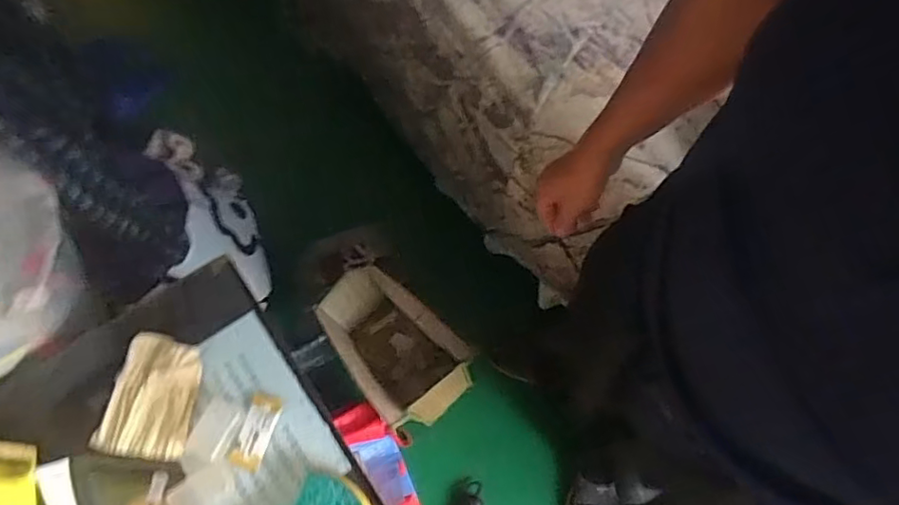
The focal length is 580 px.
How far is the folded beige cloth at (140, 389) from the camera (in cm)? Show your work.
Opposite edges: (172, 337), (125, 458)
Real size ≈ 13.8 cm
Apparent size = √((172 - 125)² + (458 - 337)²) = 130 px
Depth = focal length × real size / apparent size = 580 × 13.8 / 130 = 61.6 cm
